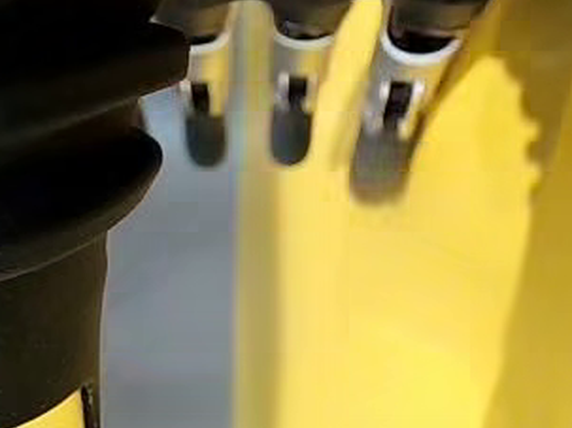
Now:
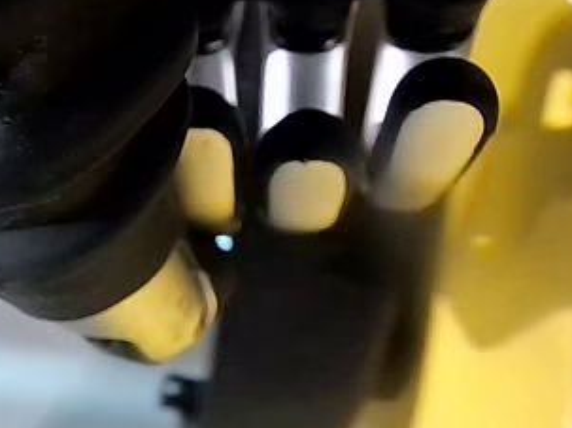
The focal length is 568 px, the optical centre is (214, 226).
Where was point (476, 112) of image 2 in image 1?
moved
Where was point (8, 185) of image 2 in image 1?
on the gripper
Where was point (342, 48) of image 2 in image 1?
moved
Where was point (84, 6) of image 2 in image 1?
on the gripper
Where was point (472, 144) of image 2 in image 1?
moved
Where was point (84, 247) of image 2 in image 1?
on the gripper
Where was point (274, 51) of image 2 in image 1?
moved
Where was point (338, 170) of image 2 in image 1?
moved
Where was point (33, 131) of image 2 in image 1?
on the gripper
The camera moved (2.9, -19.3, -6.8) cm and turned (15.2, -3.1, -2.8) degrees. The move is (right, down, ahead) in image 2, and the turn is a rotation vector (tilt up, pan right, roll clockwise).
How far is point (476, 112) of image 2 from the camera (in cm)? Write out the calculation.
Match in image 1: it moved, so can't triangulate
Estimated depth ≈ 11.0 cm
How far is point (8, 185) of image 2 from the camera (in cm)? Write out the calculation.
Match in image 1: it moves with the camera, so can't triangulate
Estimated depth ≈ 6.2 cm
